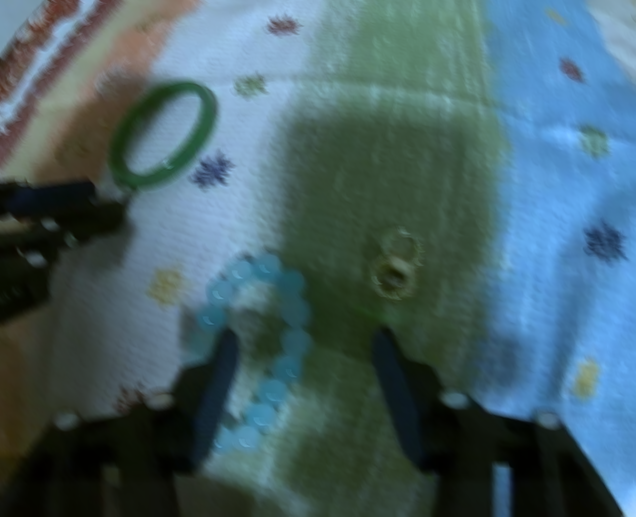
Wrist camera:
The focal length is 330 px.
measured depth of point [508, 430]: 67 millimeters
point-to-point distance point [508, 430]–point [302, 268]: 94 millimeters
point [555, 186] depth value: 119 millimeters
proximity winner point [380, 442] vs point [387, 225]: Point [380, 442]
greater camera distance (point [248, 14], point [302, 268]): Point [248, 14]
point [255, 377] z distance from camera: 121 millimeters
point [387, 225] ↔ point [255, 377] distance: 79 millimeters
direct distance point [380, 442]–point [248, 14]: 266 millimeters
